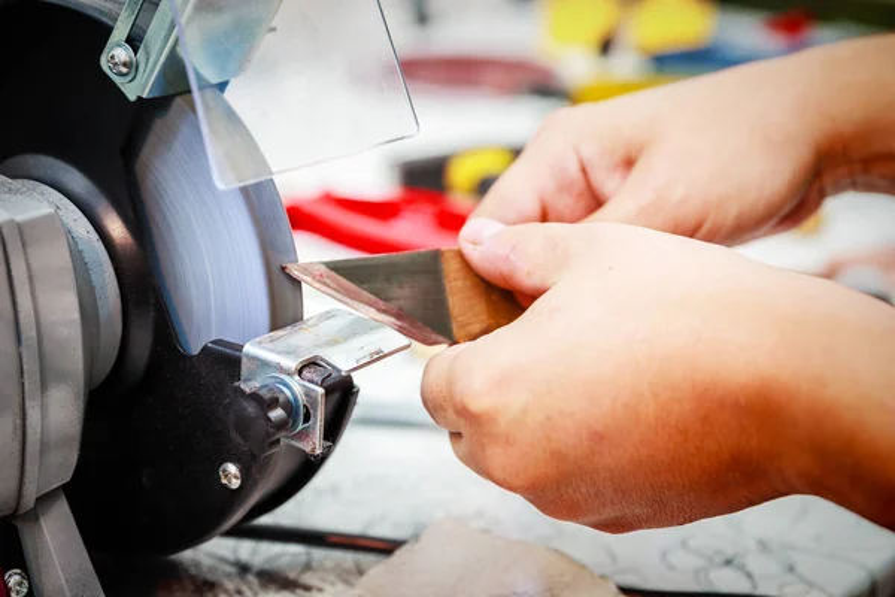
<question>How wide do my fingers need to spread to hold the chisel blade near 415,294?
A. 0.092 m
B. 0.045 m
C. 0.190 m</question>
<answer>B.</answer>
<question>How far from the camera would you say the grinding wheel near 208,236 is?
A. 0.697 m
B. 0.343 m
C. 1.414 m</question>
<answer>A.</answer>
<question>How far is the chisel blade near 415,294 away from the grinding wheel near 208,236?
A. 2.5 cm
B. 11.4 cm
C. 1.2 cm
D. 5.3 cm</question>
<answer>B.</answer>
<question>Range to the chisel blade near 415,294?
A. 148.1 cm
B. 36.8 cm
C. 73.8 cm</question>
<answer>C.</answer>
